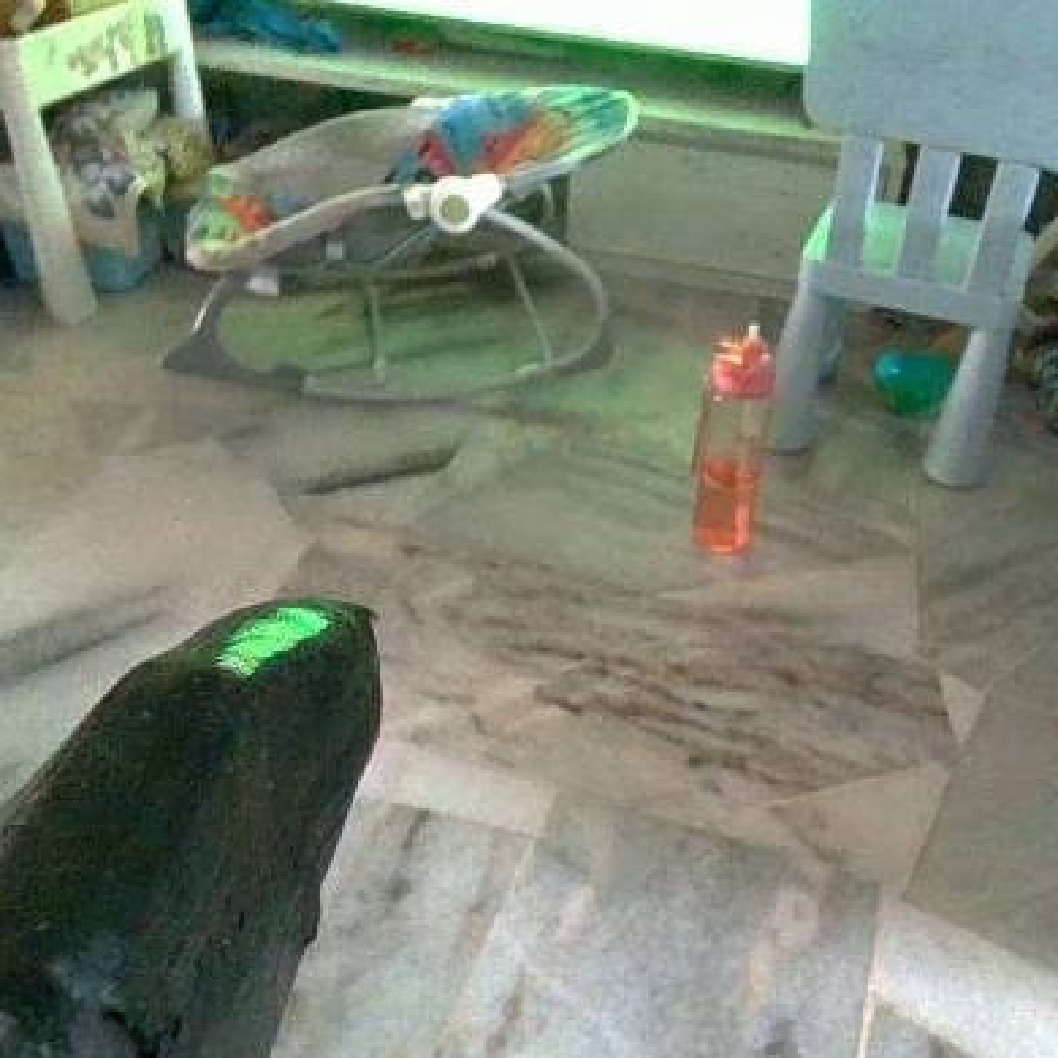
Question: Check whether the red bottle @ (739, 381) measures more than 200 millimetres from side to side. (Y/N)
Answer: N

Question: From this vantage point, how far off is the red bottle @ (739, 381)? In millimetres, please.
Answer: Maybe 1214 millimetres.

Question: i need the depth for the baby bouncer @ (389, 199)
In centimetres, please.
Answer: Somewhere near 144.6 centimetres.

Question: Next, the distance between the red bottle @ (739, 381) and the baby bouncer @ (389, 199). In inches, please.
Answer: Estimated: 22.5 inches.

